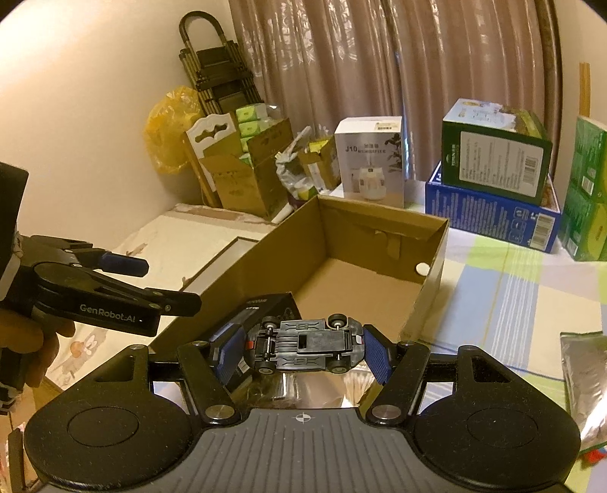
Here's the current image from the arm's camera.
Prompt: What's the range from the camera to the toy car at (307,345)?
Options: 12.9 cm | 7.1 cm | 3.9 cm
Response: 12.9 cm

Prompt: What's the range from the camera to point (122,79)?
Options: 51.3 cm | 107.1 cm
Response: 107.1 cm

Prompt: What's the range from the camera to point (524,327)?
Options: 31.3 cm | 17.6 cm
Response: 31.3 cm

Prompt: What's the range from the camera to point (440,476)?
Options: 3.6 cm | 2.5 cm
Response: 3.6 cm

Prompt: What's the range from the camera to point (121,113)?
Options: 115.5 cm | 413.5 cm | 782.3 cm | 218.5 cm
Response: 115.5 cm

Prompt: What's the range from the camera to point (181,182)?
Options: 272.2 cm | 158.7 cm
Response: 158.7 cm

